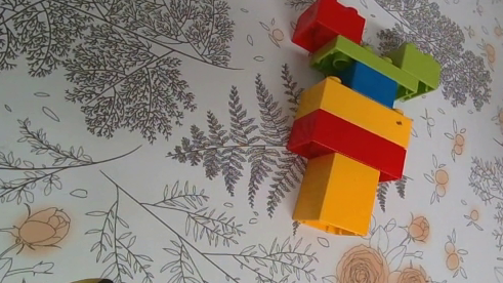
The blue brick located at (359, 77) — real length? about 0.034 m
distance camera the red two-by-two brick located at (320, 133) about 0.215 m
